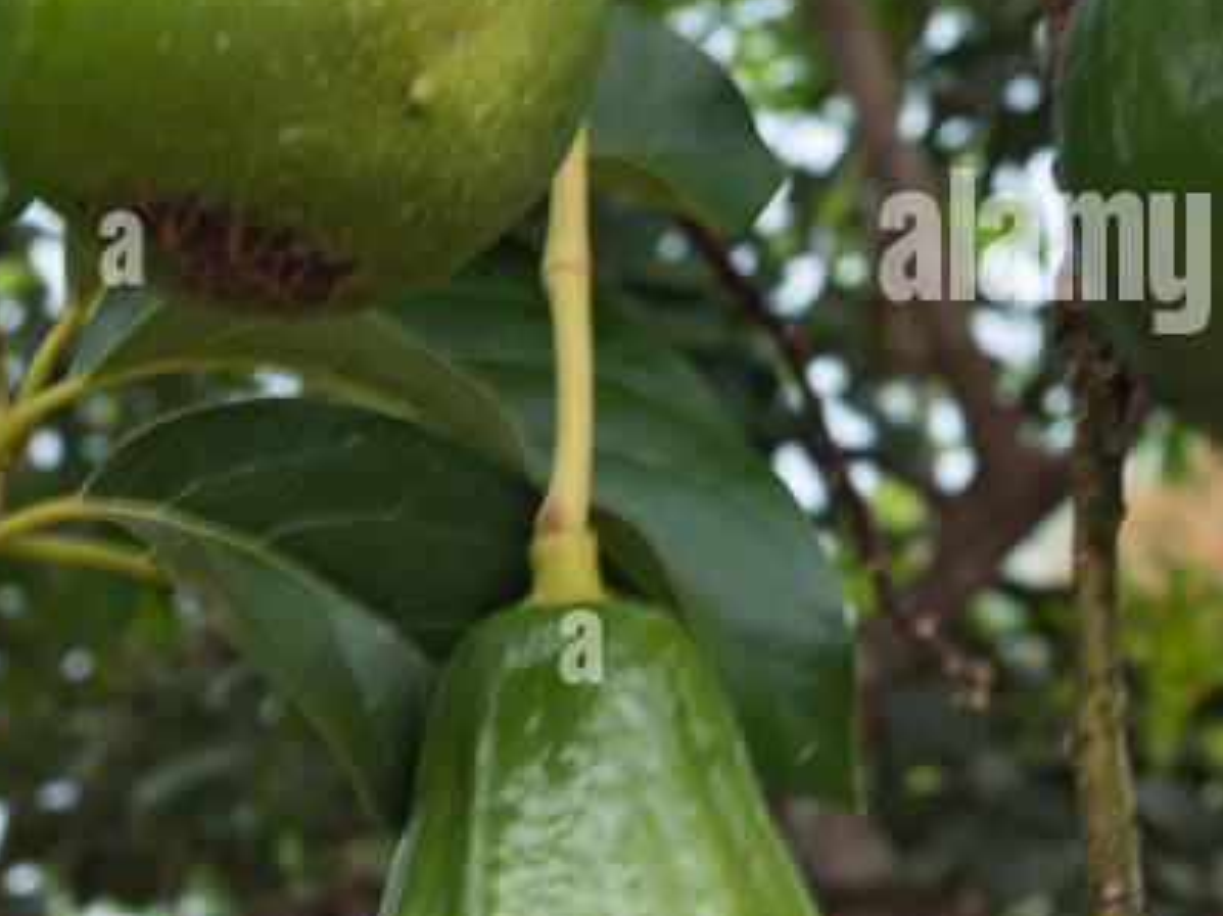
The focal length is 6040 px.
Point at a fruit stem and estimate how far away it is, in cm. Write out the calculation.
Pixel: (571, 396)
Edges: (565, 601), (577, 133)
Size in pixels = sqrt((577 - 565)^2 + (601 - 133)^2) = 468 px
Physical size ≈ 6.6 cm
Depth = focal length * physical size / size in pixels = 6040 * 6.6 / 468 = 85.2 cm
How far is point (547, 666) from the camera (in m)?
0.839
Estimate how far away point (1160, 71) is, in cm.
91.8
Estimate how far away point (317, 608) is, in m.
0.891
